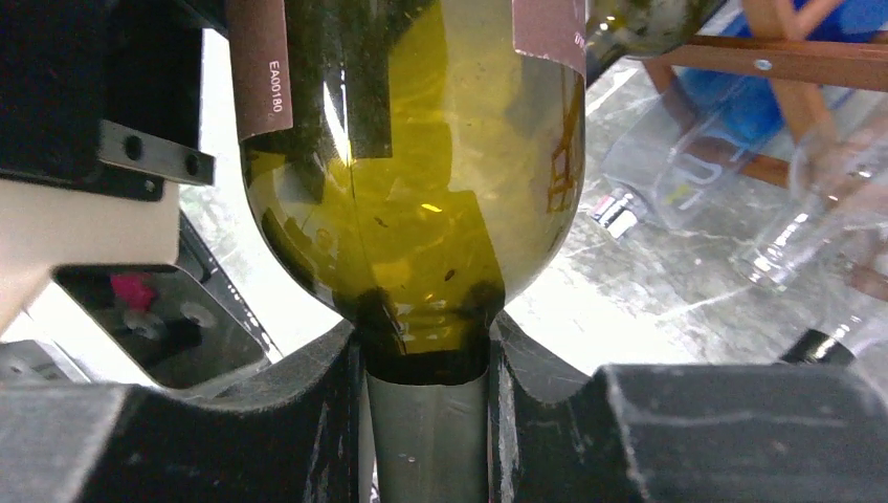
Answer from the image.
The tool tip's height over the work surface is 269mm.
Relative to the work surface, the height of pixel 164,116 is 311mm.
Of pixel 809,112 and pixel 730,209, pixel 809,112 is higher.
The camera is 415mm above the work surface.
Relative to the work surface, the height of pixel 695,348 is 0mm.
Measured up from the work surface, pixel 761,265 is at 140mm.
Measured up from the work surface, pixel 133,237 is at 315mm.
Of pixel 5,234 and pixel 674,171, pixel 5,234 is higher.
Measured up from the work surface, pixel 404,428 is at 315mm.
